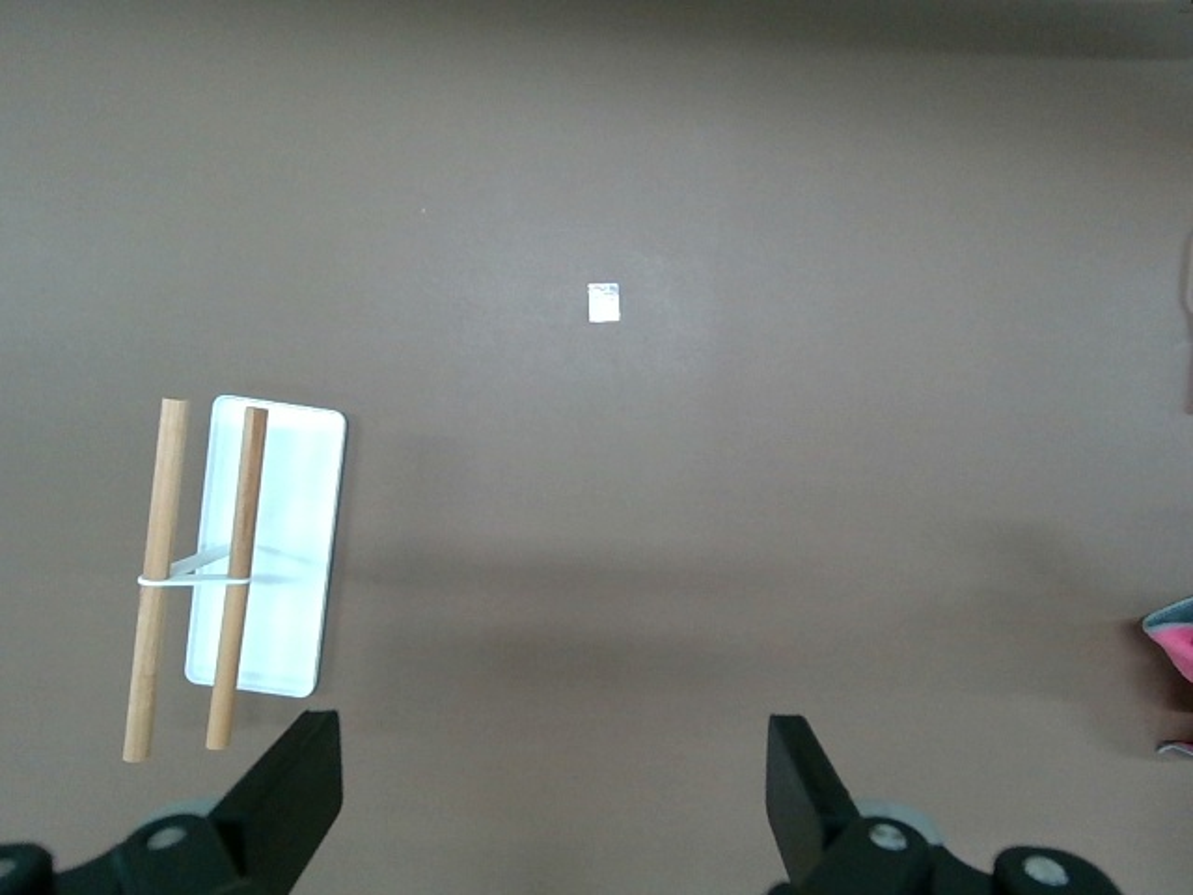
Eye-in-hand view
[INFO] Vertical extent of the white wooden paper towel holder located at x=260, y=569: 0.132 m.
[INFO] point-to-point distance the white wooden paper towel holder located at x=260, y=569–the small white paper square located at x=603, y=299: 0.357 m.
